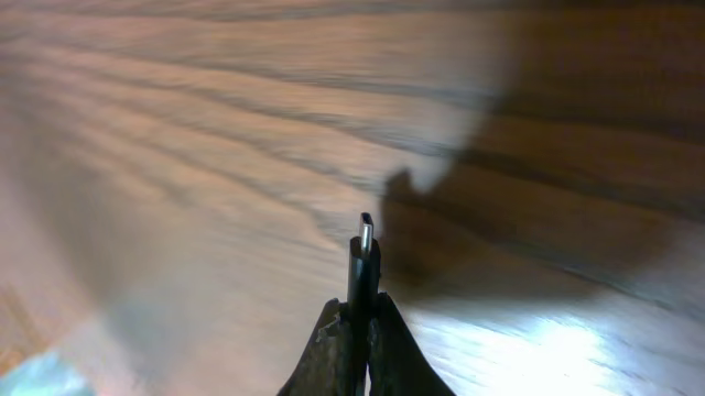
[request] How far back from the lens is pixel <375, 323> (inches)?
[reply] Approx. 3.1 inches
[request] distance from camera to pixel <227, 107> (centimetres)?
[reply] Approx. 10.1 centimetres
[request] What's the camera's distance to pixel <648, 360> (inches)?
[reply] Approx. 2.7 inches
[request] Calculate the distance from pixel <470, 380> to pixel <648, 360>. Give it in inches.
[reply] Approx. 1.6 inches
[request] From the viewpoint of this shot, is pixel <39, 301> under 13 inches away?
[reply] No
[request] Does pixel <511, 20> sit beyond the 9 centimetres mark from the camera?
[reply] No
